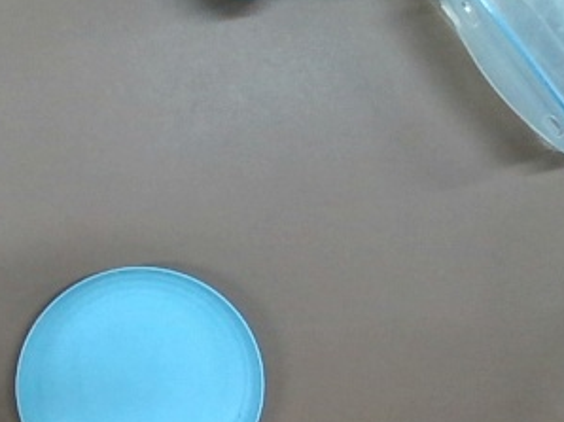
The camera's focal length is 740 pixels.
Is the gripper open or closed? The gripper's fingers can't be clearly seen in this photo, so it isn't possible to tell.
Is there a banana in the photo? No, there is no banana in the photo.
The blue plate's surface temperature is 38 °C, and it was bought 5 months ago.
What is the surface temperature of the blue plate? The blue plate's surface temperature is 38 °C.
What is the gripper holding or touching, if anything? Nothing that can be seen
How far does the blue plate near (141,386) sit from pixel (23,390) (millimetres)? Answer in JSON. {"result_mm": 96}
